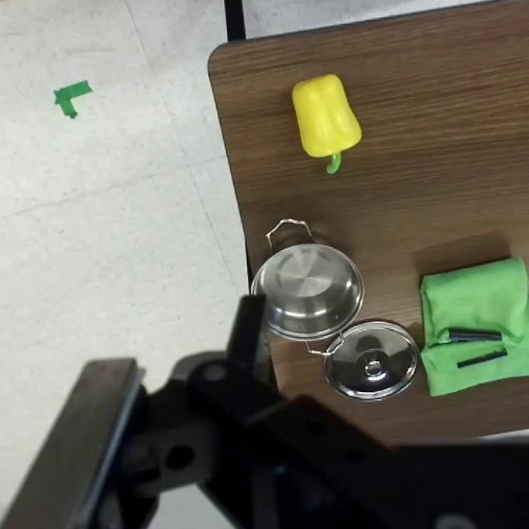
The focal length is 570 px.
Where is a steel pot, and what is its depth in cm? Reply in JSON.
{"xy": [307, 288], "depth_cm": 54.2}
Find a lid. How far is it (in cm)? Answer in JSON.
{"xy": [366, 384], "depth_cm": 59.8}
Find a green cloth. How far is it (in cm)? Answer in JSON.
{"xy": [476, 300], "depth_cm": 54.1}
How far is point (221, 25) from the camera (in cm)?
113.3
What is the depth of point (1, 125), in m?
1.192
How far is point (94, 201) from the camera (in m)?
1.276
